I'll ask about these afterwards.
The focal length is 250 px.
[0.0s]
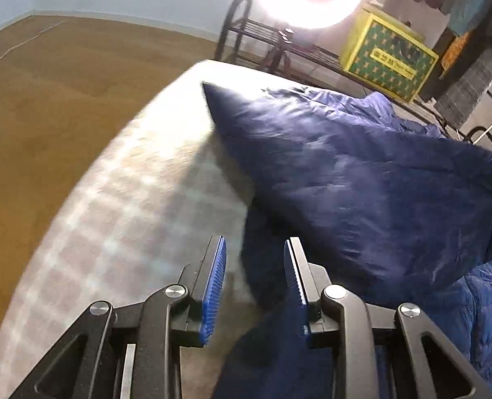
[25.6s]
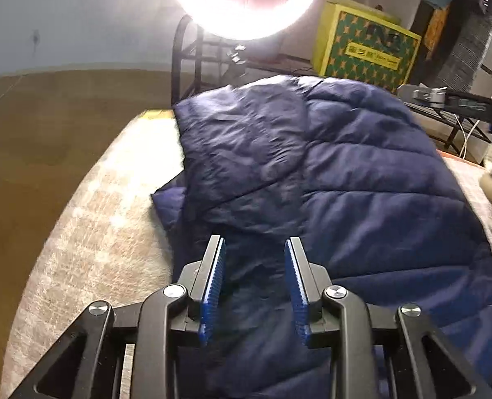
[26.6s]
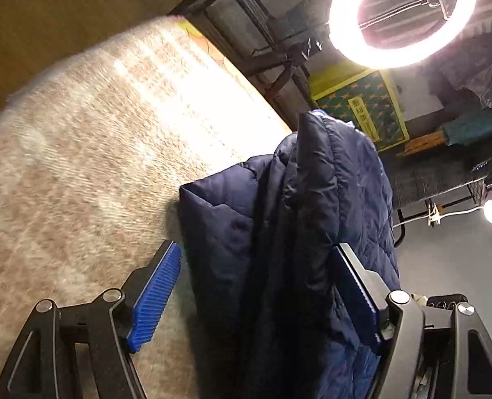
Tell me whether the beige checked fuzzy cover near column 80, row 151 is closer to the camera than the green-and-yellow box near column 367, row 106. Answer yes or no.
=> Yes
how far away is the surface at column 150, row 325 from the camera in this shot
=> ~7.7 centimeters
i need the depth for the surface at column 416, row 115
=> ~88.6 centimeters
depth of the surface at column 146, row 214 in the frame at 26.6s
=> ~15.3 centimeters
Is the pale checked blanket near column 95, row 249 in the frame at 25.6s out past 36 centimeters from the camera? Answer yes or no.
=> No
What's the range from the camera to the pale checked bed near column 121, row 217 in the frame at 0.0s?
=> ~21.6 centimeters
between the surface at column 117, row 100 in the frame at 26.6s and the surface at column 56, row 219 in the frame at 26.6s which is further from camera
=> The surface at column 117, row 100 in the frame at 26.6s
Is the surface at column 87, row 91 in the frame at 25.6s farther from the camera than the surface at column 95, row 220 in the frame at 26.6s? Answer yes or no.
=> Yes
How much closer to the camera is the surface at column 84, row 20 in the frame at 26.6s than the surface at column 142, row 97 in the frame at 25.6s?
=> 61.0 centimeters
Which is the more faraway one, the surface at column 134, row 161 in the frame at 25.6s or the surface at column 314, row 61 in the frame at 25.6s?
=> The surface at column 314, row 61 in the frame at 25.6s
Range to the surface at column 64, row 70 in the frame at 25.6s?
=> ~121.0 centimeters
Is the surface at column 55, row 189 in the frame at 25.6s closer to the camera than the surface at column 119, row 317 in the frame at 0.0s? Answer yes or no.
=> No
